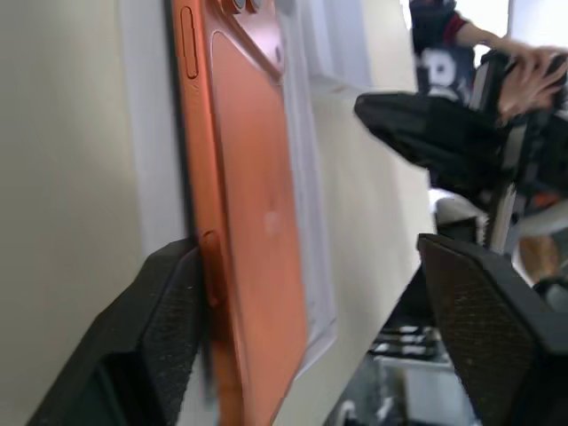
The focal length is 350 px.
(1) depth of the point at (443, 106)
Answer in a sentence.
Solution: I'd estimate 15.9 cm.
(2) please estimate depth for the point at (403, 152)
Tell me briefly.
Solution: Roughly 16.3 cm.
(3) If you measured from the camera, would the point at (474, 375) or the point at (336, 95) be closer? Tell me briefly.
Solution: Going with the point at (474, 375).
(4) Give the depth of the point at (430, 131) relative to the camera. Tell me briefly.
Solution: Around 15.7 cm.
